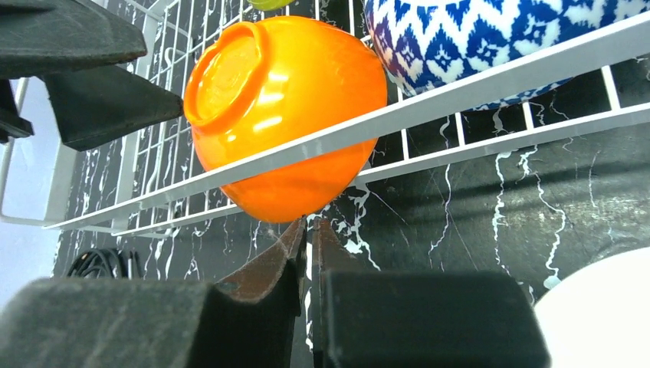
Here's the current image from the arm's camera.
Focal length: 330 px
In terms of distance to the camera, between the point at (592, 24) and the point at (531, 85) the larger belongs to the point at (592, 24).
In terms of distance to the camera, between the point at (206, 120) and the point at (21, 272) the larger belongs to the point at (21, 272).
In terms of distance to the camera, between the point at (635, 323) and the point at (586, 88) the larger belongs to the point at (586, 88).
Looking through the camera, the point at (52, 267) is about 0.576 meters away.
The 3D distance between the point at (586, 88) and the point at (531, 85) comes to 0.107 meters.
